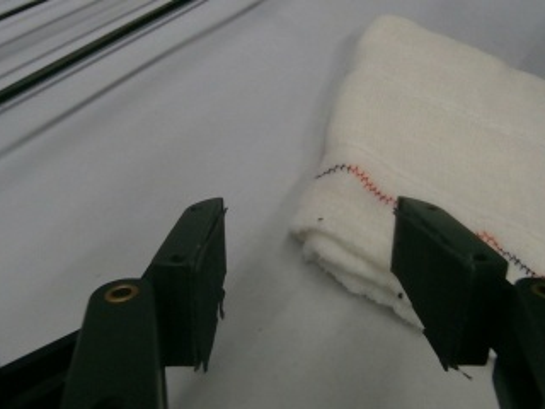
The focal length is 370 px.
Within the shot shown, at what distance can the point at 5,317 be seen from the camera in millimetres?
120

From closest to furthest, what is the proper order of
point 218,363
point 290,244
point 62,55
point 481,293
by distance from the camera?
point 481,293 < point 218,363 < point 290,244 < point 62,55

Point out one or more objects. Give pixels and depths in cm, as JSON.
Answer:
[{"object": "towel", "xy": [455, 145], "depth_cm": 16.5}]

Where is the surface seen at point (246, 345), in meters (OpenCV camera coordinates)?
(-0.009, 0.047, 0.124)

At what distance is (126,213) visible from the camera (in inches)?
5.62

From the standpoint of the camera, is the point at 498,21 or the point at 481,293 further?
the point at 498,21

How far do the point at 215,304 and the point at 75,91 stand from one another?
137 millimetres

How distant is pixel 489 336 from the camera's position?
7.1cm

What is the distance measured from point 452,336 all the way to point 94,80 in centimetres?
17.9

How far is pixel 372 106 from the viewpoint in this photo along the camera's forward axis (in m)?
0.17

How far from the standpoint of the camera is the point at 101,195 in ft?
0.48

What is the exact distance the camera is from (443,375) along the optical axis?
126 millimetres

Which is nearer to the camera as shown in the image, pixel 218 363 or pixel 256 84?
pixel 218 363

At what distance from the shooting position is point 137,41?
0.19m

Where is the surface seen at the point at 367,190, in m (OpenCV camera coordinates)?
(0.036, -0.006, 0.142)

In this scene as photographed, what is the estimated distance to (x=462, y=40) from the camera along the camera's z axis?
223mm

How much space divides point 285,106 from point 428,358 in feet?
0.41

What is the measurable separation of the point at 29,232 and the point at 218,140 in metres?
0.08
